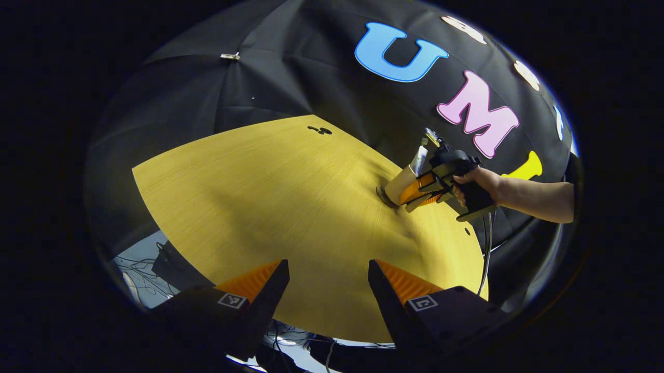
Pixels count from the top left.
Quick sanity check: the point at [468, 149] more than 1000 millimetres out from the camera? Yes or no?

No.

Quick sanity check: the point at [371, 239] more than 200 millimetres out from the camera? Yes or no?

Yes.

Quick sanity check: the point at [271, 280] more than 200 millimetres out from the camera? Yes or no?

No.

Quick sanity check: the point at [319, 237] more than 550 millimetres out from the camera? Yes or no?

No.

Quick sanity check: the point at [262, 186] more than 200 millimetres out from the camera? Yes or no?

Yes.

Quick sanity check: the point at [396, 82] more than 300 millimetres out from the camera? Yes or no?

Yes.

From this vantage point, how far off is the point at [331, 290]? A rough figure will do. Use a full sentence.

In camera coordinates, the point at [331, 290] has a depth of 180 millimetres.

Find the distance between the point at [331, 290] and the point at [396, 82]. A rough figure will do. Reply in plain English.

Straight-line distance, the point at [331, 290] to the point at [396, 82]: 718 millimetres.

